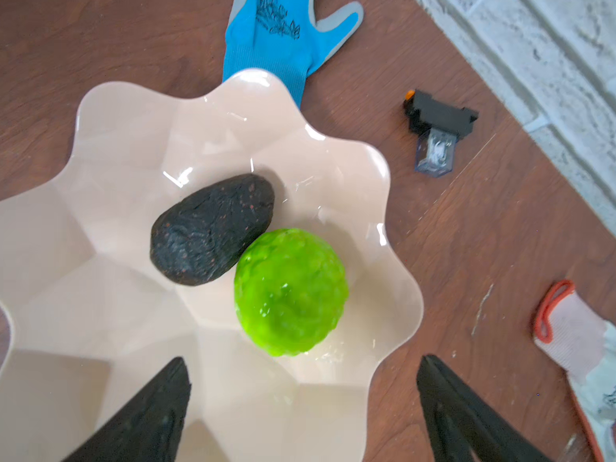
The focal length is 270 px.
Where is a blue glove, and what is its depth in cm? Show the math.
Position in the image: (275, 37)
Endpoints: (229, 24), (332, 55)
Size in pixels = sqrt((332 - 229)^2 + (55 - 24)^2) = 108 px
Real size: about 9.6 cm
Distance from the camera = focal length * real size / size in pixels = 270 * 9.6 / 108 = 24.0 cm
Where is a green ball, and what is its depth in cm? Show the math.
Position in the image: (291, 285)
Endpoints: (245, 332), (331, 248)
Size in pixels = sqrt((331 - 245)^2 + (332 - 248)^2) = 120 px
Real size: about 7.1 cm
Distance from the camera = focal length * real size / size in pixels = 270 * 7.1 / 120 = 16.0 cm
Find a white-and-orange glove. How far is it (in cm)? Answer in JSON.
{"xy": [603, 370], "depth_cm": 26.0}
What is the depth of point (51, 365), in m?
0.148
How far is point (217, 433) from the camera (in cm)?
16.8
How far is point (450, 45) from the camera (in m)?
0.303
